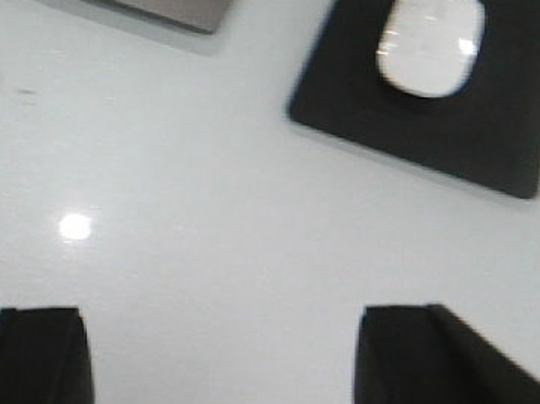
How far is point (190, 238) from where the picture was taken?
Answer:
16.0 in
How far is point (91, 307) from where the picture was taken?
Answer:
14.7 in
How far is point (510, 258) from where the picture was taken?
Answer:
17.2 in
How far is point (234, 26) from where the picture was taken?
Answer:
19.8 in
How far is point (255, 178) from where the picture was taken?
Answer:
17.1 in
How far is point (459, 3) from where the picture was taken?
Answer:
20.4 in
